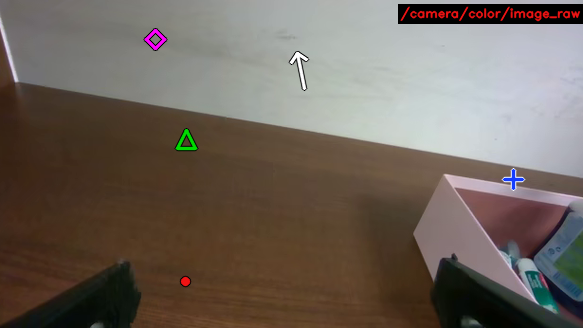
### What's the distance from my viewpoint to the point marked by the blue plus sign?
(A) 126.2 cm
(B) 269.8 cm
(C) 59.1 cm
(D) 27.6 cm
C

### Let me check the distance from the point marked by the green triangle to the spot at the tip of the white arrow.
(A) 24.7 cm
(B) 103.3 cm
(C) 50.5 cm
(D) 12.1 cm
A

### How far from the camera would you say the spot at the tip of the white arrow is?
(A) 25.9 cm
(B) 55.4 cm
B

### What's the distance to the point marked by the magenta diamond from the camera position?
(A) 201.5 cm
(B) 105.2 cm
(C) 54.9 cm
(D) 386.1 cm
C

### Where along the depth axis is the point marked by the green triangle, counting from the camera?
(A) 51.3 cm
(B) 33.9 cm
A

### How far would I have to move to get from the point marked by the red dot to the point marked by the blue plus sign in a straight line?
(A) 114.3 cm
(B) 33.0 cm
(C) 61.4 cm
C

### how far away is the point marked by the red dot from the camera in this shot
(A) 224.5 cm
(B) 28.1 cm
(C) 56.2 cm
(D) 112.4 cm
B

